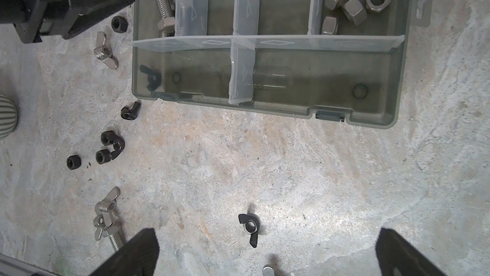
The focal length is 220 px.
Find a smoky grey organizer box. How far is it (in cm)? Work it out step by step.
Position in the image: (244, 65)
Edge pixels: (135, 7), (415, 12)
Apparent size = √((415 - 135)² + (12 - 7)²) = 280 px
True size ≈ 30.2 cm
Depth = focal length × true size / apparent size = 220 × 30.2 / 280 = 23.7 cm
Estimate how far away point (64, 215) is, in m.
0.436
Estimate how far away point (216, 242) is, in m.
0.311
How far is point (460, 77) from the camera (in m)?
0.205
